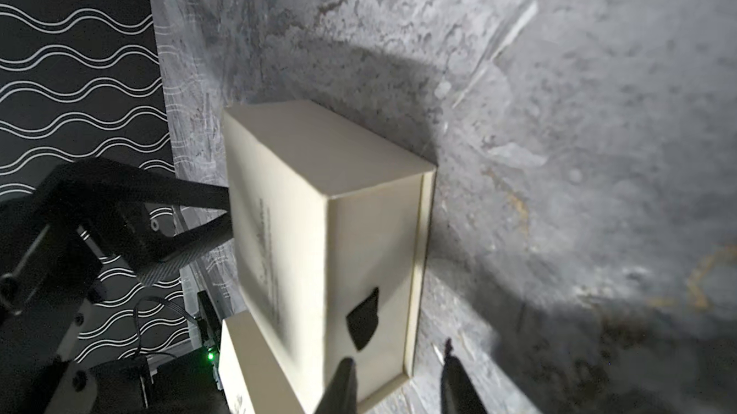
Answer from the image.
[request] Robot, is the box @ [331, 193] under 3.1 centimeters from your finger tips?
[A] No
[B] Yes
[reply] [A] No
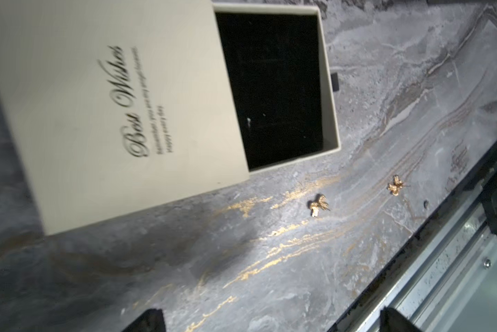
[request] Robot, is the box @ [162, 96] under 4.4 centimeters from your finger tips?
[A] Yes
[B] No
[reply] [B] No
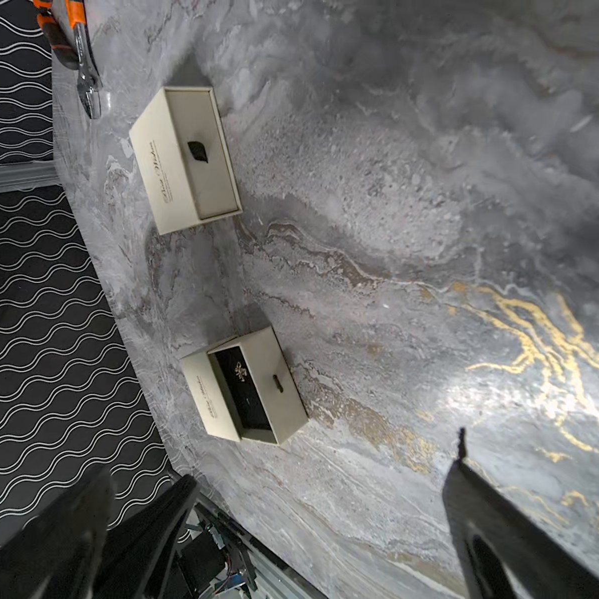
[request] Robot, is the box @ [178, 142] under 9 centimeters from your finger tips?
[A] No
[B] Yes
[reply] [A] No
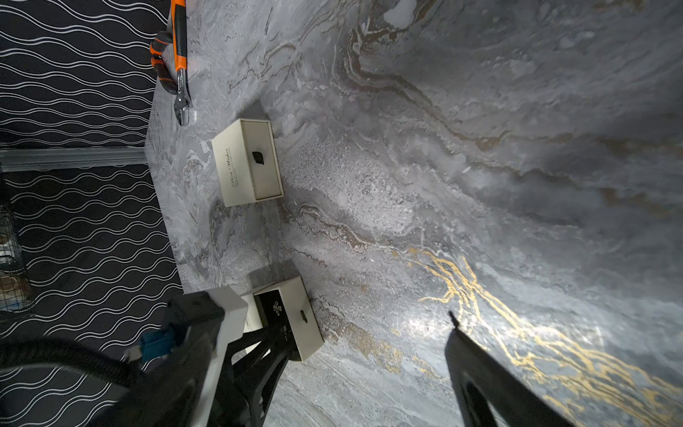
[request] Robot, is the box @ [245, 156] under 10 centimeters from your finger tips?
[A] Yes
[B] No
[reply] [B] No
